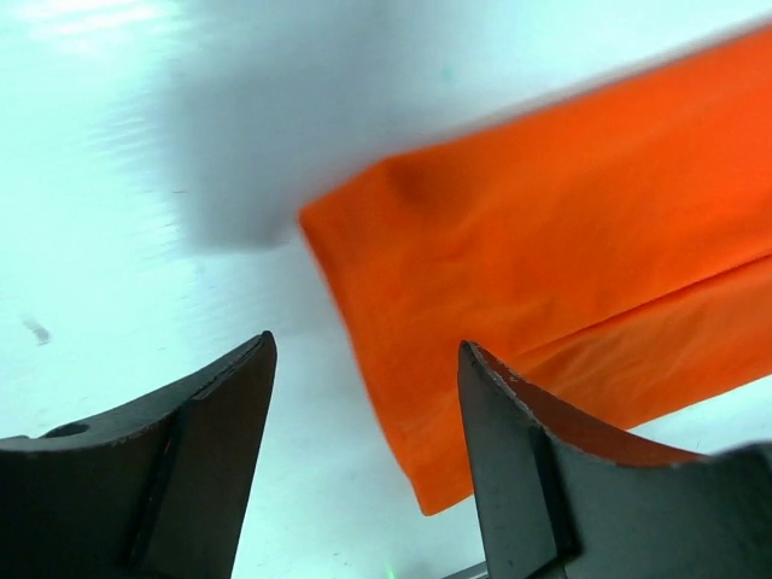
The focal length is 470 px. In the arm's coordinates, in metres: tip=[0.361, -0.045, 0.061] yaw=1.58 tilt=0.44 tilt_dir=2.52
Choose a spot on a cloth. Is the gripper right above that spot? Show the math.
Cloth: at (585, 238)
Where the gripper would land: (338, 278)
Error right in the image ~ 0.110 m
Error up in the image ~ 0.007 m
Image right, in the arm's axes = (cos(yaw), sin(yaw)) = (cos(1.58), sin(1.58)) = (-0.009, 1.000)
Image up, in the arm's axes = (-sin(yaw), cos(yaw)) = (-1.000, -0.009)
Move = error right * image right + error up * image up = 0.110 * (-0.009, 1.000) + 0.007 * (-1.000, -0.009) = (-0.008, 0.110) m
Goal = tip + move = (0.361, -0.045) + (-0.008, 0.110) = (0.353, 0.065) m
Length of the move = sqrt((-0.008)**2 + 0.110**2) = 0.110 m
Lined up (within 0.02 m)? 0.110 >= 0.02, so no
